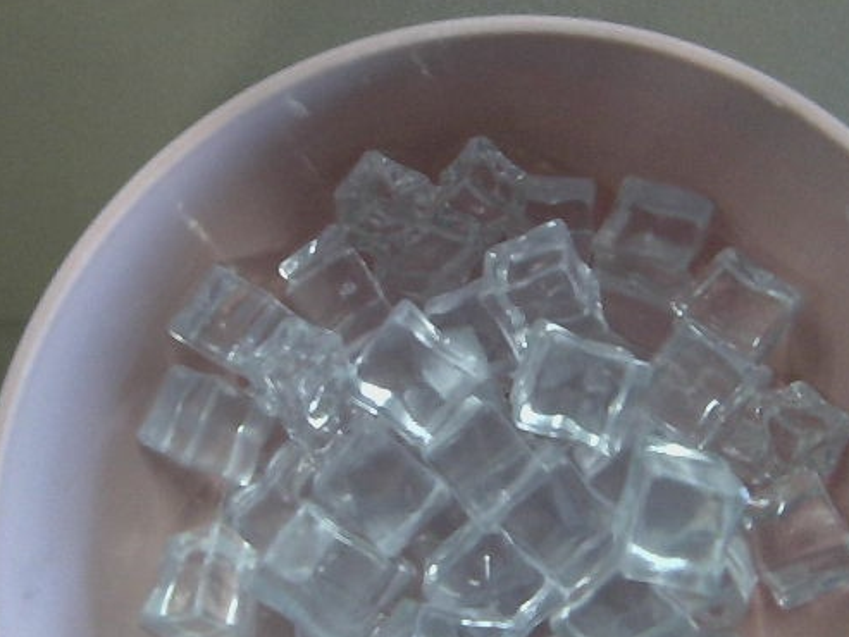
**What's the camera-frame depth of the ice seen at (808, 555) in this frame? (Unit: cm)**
approx. 19.1 centimeters

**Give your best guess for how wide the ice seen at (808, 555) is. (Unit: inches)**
approx. 0.9 inches

